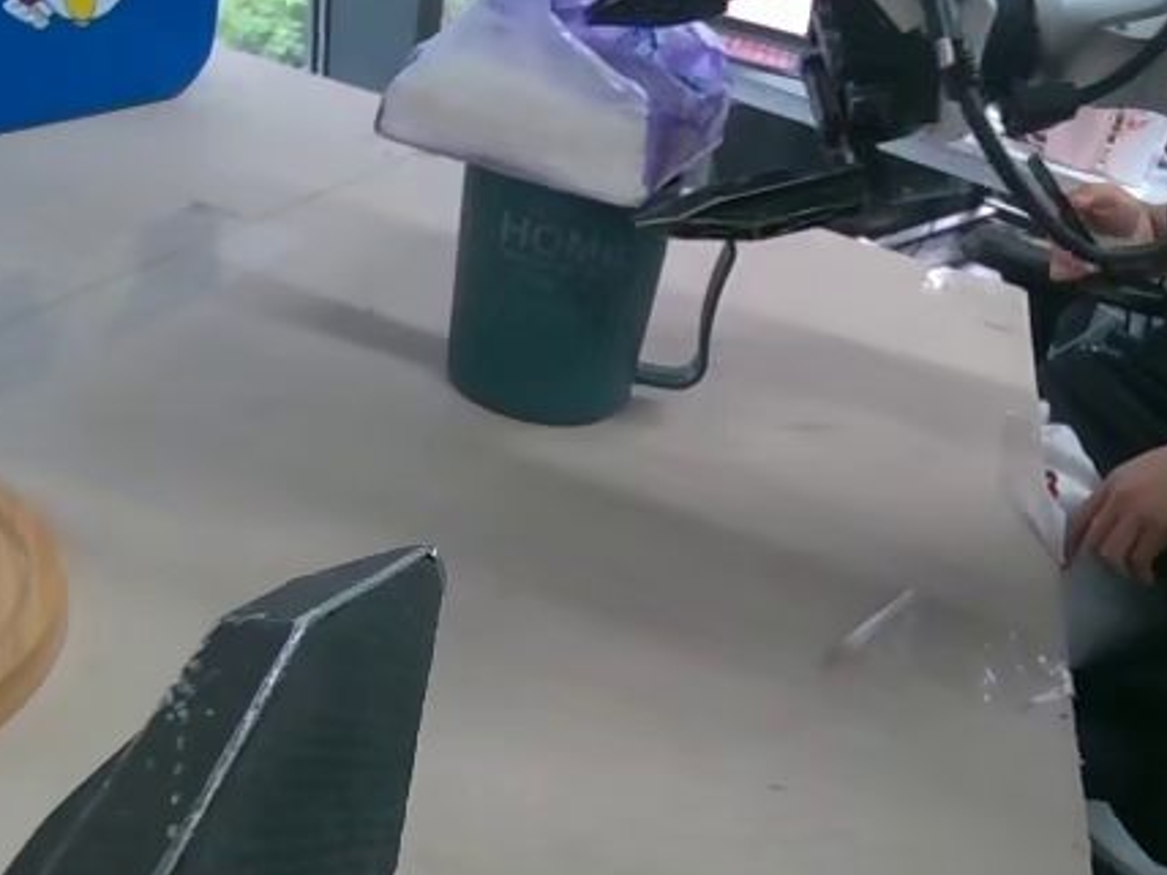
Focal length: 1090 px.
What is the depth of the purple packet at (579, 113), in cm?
35.8
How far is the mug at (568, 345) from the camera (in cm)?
40.8
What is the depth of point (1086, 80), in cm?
32.9
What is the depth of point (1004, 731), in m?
0.312
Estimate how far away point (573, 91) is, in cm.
33.7
